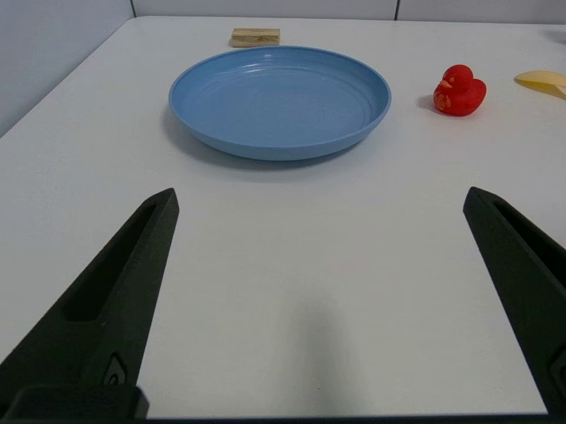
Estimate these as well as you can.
The range from the camera to the point at (2, 180) is 29.9 cm.
Looking through the camera, the point at (372, 148) is about 32.5 cm away.
Between the point at (491, 326) and the point at (247, 161), the one lying at greater depth is the point at (247, 161).
The point at (558, 172) lies at a distance from the point at (144, 56) of about 46.8 cm.
In the real scene, the point at (2, 180) and the point at (491, 326) are separated by 35.3 cm, point to point.
From where the picture was taken, the point at (144, 56) is about 48.4 cm away.
The point at (558, 172) sits 29.4 cm from the camera.
In camera coordinates, the point at (527, 315) has a depth of 8.5 cm.
